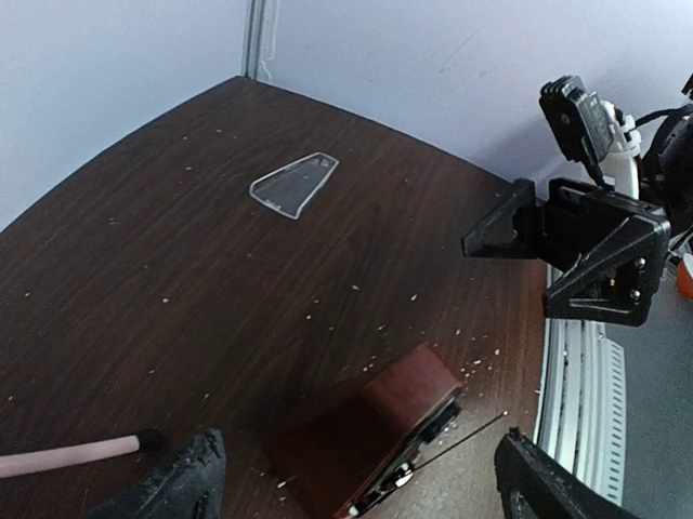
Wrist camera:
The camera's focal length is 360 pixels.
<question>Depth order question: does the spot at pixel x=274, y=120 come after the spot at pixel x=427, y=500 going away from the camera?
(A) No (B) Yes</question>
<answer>(B) Yes</answer>
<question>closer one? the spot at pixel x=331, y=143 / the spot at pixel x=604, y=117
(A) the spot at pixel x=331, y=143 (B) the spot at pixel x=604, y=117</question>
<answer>(B) the spot at pixel x=604, y=117</answer>
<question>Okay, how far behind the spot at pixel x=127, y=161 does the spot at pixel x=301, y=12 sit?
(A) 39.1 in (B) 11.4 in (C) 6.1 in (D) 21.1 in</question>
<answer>(C) 6.1 in</answer>
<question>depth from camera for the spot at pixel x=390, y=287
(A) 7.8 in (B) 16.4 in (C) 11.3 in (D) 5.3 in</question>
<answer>(B) 16.4 in</answer>
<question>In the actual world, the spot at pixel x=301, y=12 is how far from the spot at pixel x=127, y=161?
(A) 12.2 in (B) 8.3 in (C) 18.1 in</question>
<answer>(C) 18.1 in</answer>
